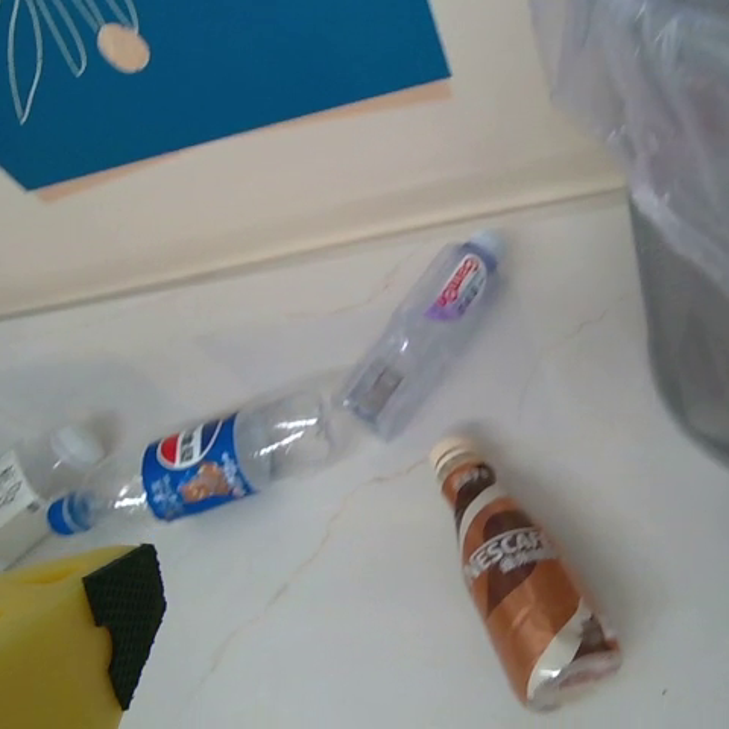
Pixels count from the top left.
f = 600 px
Query: A lid slides in horizontally and hides the brown coffee bottle at pixel x=523, y=583 only after hiding the blue-labelled bottle at pixel x=204, y=465. From which side of the image does it enter: left or right?
Result: left
Query: If you number the objects in this photo along a horizontal line so that the blue-labelled bottle at pixel x=204, y=465 gets a larger number than the brown coffee bottle at pixel x=523, y=583, do you start counting from the left or right?
Result: right
Query: Suppose a haze effect is added that grows stronger toward the bottom of the picture; which of the brown coffee bottle at pixel x=523, y=583 or the blue-labelled bottle at pixel x=204, y=465 looks hazier?
Result: the brown coffee bottle
